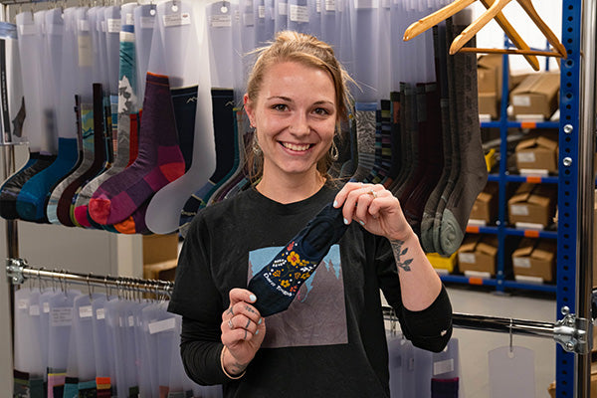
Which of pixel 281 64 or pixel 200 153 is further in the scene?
pixel 200 153

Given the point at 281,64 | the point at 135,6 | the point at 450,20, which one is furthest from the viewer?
the point at 135,6

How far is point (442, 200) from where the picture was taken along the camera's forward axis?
6.30 ft

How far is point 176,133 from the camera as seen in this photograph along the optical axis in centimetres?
225

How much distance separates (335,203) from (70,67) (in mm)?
1420

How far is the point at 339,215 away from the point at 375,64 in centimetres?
77

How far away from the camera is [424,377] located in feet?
6.70

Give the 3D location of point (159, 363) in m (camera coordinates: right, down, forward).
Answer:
(-0.46, 0.54, 2.33)

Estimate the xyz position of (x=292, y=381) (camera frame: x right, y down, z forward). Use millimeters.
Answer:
(-13, 381, 1477)

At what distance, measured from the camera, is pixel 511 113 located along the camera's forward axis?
616 cm

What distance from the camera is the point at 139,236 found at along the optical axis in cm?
356

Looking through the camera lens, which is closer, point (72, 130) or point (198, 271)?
point (198, 271)

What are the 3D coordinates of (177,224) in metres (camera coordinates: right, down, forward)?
(-0.38, 0.08, 2.23)

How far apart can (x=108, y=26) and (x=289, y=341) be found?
1.34m

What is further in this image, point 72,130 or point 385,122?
point 72,130

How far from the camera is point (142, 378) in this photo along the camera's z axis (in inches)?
93.1

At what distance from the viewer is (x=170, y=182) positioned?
7.39ft

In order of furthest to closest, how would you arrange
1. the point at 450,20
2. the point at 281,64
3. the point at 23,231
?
the point at 23,231, the point at 450,20, the point at 281,64

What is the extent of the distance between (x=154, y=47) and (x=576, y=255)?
138 cm

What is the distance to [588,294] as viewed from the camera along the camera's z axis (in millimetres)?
1770

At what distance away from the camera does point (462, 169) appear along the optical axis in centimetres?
195

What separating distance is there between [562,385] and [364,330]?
0.67 metres

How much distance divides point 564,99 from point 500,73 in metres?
4.52
